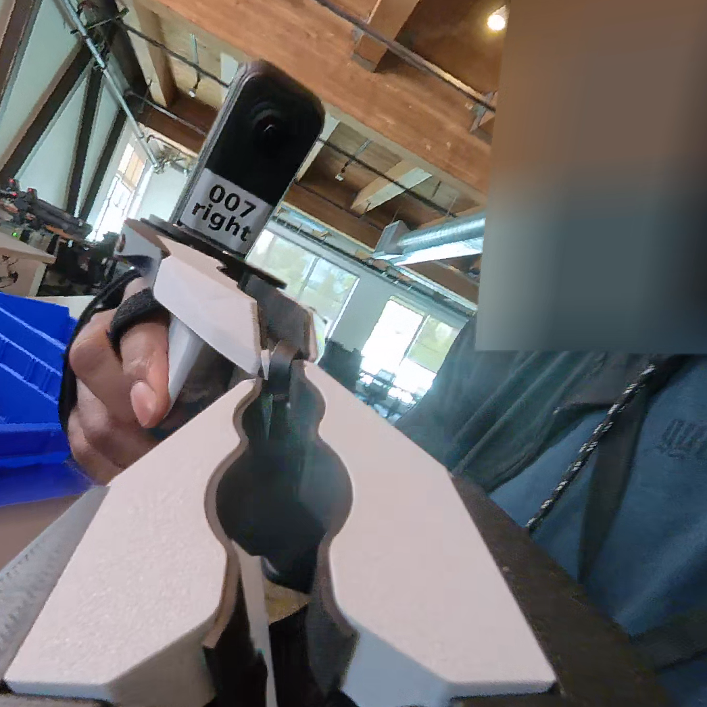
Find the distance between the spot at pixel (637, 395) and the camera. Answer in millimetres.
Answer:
It's 284 millimetres away.
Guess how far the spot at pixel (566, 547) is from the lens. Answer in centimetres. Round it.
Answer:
The depth is 27 centimetres.
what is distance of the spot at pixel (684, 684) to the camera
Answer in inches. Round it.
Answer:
Approximately 8 inches.
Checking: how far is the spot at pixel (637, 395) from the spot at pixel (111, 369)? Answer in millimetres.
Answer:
About 247 millimetres, straight-line.
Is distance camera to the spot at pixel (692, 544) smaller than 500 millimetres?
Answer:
Yes
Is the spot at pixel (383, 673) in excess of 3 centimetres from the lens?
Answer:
Yes
